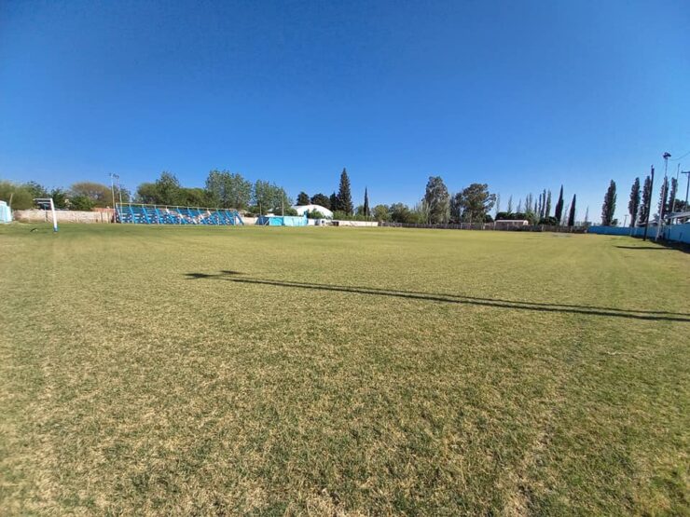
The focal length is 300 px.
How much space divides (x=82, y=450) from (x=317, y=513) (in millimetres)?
1623

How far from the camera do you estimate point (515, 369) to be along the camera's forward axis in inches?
127

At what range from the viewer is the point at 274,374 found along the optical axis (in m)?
2.96

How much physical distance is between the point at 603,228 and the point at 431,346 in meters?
88.7

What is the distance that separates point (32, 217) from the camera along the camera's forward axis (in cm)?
4056

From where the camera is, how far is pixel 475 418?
238 centimetres

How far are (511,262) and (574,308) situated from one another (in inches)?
290

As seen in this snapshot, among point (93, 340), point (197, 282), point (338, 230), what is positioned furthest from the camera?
point (338, 230)

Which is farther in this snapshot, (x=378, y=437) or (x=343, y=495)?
(x=378, y=437)

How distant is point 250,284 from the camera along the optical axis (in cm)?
692

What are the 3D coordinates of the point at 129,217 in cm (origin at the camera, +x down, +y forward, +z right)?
(-614, 4419, -3229)

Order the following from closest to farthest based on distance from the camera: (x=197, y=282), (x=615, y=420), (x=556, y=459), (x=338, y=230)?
(x=556, y=459)
(x=615, y=420)
(x=197, y=282)
(x=338, y=230)

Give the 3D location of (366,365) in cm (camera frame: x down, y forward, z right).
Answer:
(117, 321, 24)

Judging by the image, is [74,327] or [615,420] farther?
[74,327]

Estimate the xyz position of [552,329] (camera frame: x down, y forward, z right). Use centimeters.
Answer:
(108, 450, 316)

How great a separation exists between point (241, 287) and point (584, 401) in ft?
19.7

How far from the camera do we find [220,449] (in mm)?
1984

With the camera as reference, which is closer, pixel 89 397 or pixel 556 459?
pixel 556 459

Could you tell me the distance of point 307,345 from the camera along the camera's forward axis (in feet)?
12.1

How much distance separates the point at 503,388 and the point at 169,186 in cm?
8124

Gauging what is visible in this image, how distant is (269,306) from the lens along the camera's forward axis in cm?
523

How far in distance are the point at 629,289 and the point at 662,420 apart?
7.00 m

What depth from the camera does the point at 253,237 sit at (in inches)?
954
